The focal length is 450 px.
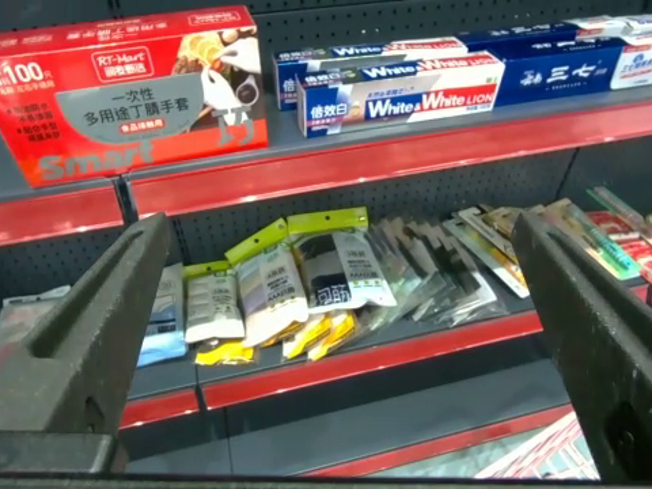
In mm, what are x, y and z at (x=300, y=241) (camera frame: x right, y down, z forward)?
(-49, -6, 800)

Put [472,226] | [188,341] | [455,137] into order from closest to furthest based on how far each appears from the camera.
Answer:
1. [455,137]
2. [188,341]
3. [472,226]

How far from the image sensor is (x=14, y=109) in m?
0.355

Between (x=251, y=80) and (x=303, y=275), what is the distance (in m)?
0.406

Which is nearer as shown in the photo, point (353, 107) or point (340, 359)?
point (353, 107)

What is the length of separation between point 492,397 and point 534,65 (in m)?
0.804

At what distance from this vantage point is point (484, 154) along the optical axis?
49.9cm

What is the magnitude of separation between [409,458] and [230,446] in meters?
0.403

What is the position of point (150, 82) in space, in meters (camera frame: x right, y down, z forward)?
(-0.153, -0.140, 0.376)

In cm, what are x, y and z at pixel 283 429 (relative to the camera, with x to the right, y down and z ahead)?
(-10.1, 42.2, 101.0)

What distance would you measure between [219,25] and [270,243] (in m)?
0.483

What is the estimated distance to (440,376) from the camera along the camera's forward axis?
1.081 meters

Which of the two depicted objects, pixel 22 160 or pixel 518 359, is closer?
pixel 22 160

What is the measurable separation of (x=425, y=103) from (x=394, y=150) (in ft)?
0.207

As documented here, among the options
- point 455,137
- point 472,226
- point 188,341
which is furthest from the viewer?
point 472,226

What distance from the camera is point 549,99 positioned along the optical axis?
21.19 inches

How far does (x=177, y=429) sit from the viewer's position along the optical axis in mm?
954

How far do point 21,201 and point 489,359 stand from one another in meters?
1.027

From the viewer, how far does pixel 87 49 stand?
13.62 inches

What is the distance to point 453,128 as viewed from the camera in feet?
1.591

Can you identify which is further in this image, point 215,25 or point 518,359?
point 518,359

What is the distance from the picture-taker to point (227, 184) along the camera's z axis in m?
0.437

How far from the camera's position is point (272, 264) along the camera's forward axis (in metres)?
0.779
